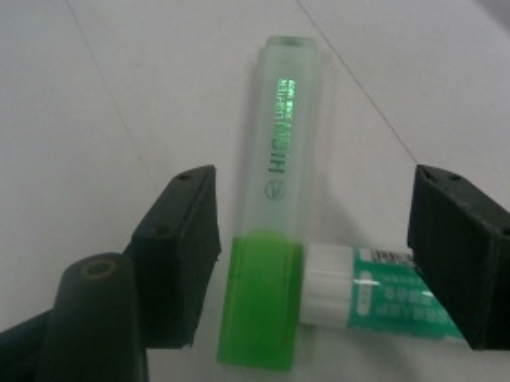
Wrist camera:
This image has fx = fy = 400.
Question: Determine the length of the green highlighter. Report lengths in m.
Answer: 0.116 metres

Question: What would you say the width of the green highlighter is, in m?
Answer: 0.021 metres

